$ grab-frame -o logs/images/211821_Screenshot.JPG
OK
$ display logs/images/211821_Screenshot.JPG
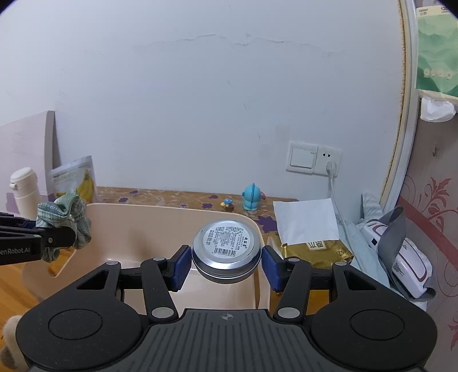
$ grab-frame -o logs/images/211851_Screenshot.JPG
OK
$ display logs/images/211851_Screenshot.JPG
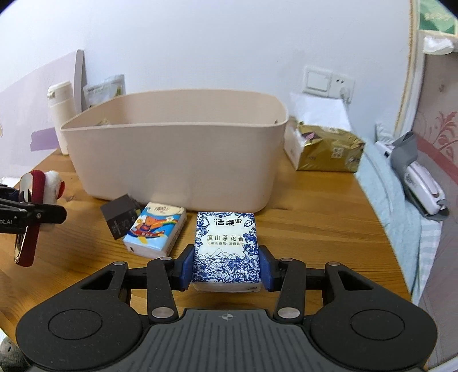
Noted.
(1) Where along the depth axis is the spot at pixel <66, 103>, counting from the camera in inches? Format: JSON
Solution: {"value_in": 13.6}
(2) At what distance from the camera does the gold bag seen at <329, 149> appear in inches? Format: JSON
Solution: {"value_in": 12.9}
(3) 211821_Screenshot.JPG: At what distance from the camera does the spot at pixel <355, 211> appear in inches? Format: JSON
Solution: {"value_in": 26.5}
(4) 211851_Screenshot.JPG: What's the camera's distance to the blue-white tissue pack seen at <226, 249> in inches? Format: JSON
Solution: {"value_in": 5.3}
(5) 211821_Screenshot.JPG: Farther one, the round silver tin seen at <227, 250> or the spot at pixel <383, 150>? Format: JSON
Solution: {"value": "spot at pixel <383, 150>"}
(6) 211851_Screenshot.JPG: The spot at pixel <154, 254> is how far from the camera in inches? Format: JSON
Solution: {"value_in": 8.0}
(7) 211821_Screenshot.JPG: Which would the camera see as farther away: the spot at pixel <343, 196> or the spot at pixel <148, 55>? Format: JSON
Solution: {"value": "spot at pixel <343, 196>"}
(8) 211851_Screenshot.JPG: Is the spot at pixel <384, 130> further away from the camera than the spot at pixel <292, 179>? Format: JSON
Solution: {"value": true}
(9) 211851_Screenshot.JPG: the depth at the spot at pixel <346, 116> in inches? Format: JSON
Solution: {"value_in": 14.4}
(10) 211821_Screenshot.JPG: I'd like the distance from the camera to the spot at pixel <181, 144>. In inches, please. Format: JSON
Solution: {"value_in": 23.2}
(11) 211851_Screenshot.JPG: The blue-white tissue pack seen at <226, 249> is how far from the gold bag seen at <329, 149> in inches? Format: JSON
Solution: {"value_in": 11.4}
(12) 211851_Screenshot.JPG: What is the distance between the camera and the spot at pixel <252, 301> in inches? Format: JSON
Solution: {"value_in": 7.0}
